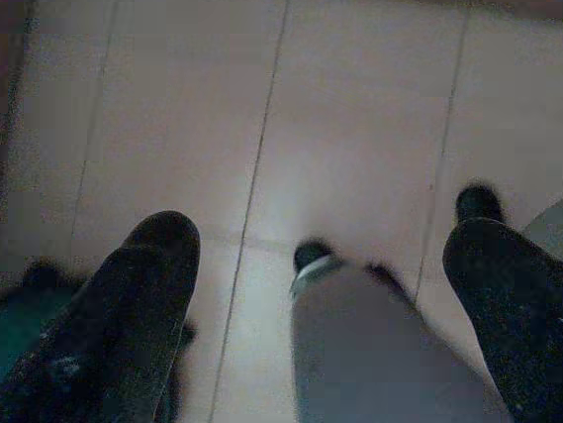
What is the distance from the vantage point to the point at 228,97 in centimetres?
64.1

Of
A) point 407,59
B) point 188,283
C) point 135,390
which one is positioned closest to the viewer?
point 135,390

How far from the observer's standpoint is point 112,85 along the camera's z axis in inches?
26.04

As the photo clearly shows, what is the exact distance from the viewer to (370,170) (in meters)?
0.62

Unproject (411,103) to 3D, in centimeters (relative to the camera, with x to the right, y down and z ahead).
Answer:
(20.4, -17.0, 61.4)

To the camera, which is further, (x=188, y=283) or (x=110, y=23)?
(x=110, y=23)

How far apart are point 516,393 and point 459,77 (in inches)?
24.80

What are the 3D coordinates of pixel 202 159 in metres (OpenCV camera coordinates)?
(-0.127, -0.084, 0.648)

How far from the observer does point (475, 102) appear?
60.6 centimetres

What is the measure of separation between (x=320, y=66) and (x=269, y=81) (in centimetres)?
8.3

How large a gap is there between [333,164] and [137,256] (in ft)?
1.87

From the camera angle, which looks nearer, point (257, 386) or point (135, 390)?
point (135, 390)

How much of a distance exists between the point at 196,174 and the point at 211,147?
0.05 metres

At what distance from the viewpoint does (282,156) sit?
63.8 cm

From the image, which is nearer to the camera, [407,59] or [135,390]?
[135,390]

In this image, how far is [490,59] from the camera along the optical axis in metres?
0.60

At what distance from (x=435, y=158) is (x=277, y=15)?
337 millimetres

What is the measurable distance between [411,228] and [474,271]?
561 millimetres

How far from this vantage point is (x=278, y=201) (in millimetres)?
638

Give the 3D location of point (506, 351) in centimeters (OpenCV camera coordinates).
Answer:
(4.4, 2.8, 7.7)

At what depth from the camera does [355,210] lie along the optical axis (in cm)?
62.8

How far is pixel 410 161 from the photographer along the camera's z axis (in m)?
0.62

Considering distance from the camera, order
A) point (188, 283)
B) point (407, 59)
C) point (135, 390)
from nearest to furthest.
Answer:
point (135, 390), point (188, 283), point (407, 59)
